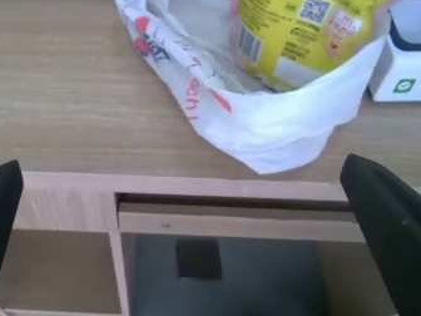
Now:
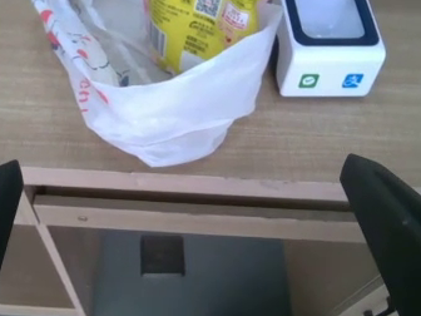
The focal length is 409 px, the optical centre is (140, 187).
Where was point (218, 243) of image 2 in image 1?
[253, 246]
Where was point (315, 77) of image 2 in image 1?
[411, 82]
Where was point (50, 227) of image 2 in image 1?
[124, 234]
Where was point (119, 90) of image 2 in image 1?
[247, 99]
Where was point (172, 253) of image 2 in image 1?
[208, 257]
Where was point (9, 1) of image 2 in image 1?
[86, 8]
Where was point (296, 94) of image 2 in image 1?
[389, 99]
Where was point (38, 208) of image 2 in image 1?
[122, 216]
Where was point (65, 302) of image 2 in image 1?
[113, 308]
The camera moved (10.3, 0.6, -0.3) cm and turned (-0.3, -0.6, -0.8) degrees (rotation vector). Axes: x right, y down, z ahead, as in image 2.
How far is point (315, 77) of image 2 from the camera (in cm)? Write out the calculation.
Same point in image 1: (411, 82)
Lens distortion: too large to triangulate
Depth ~ 40.4 cm
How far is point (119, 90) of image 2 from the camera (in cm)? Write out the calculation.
Same point in image 1: (247, 99)
Lens distortion: small
Without the rotation = (247, 99) rotated by (0.3, 0.6, 0.8) degrees = (253, 98)
Disparity in x = 253 - 119 = 134 px
Pixels from centre = 253 - 140 = 113 px
Depth = (focal length * move right - pixels from centre * move ahead) / disparity = (409 * 10.3 - 113 * (-0.3)) / 134 = (4212.7 - (-33.9)) / 134 = 4246.6 / 134 = 31.7 cm
